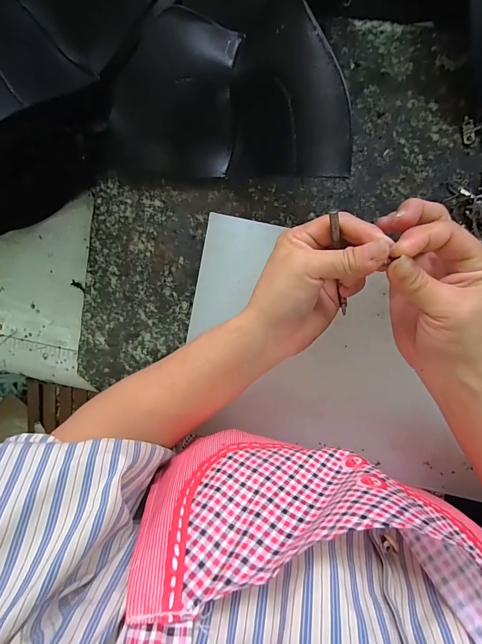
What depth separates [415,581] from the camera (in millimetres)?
185

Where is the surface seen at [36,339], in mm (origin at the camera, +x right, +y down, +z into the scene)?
(-215, 18, 369)

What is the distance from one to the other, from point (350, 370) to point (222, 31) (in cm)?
29.9

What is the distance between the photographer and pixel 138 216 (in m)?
0.33

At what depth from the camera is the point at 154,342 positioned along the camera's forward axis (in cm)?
33.6

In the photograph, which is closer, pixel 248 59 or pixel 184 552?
pixel 184 552

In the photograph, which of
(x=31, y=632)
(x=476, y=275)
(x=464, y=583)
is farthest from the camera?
(x=476, y=275)

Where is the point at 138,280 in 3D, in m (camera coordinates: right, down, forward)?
(-0.097, -0.039, 0.331)

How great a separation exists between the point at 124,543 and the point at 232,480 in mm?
66

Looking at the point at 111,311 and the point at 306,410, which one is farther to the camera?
the point at 111,311

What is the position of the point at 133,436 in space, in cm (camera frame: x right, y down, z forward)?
(-7.9, 8.5, 25.7)

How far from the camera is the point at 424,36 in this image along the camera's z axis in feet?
0.93

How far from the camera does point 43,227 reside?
1.170ft

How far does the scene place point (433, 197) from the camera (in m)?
0.29

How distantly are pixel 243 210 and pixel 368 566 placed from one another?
0.896ft

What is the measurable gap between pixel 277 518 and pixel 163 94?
1.092 ft

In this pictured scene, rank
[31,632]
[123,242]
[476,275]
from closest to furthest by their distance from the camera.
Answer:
1. [31,632]
2. [476,275]
3. [123,242]

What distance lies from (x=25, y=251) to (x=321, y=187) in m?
0.30

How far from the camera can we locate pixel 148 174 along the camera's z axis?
1.048 ft

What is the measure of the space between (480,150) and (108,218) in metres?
0.33

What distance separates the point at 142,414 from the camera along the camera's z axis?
253 mm

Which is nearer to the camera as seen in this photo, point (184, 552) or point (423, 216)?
point (184, 552)

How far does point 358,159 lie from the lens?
29.9 centimetres
